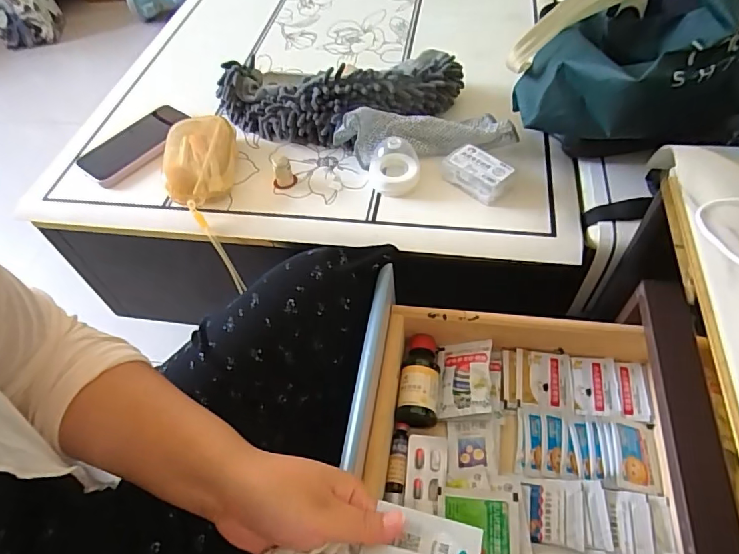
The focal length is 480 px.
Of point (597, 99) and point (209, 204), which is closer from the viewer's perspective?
point (597, 99)

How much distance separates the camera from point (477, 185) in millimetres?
557

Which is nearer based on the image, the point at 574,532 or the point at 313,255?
the point at 574,532

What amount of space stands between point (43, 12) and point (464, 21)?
1.88m

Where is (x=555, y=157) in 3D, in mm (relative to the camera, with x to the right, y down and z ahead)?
(228, -146, 601)

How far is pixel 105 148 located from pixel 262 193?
0.818 feet

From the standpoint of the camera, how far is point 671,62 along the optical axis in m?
0.44

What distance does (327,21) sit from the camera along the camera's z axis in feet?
2.92

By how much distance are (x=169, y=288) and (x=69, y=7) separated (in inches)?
84.63

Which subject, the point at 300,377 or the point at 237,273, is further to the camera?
the point at 237,273

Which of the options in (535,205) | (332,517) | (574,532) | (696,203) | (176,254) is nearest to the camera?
(332,517)

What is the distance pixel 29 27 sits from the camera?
6.078 ft

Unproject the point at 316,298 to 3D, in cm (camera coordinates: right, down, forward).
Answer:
(-5.4, 2.2, 47.8)

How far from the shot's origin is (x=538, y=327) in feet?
1.65

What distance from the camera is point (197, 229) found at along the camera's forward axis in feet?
1.87

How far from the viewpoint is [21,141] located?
1.90 m

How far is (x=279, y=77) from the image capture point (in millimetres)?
666

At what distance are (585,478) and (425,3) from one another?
0.77 metres

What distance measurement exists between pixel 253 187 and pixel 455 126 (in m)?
0.26

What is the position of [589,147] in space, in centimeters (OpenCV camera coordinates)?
(26.1, -15.2, 58.2)

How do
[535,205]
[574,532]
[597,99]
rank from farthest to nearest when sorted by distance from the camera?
1. [535,205]
2. [597,99]
3. [574,532]

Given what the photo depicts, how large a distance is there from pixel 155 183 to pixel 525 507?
571 mm

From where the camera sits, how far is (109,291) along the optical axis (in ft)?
2.34
